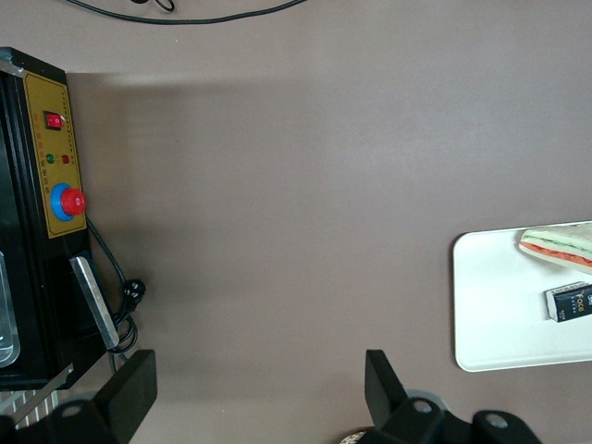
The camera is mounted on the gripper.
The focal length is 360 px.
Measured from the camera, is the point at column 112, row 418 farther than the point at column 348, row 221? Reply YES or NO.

NO

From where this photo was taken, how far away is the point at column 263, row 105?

The point at column 263, row 105 sits about 0.554 m away.

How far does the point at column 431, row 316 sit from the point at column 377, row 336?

About 0.098 m.

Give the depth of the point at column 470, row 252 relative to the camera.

Approximately 0.597 m.

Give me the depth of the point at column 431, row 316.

About 0.618 m from the camera.

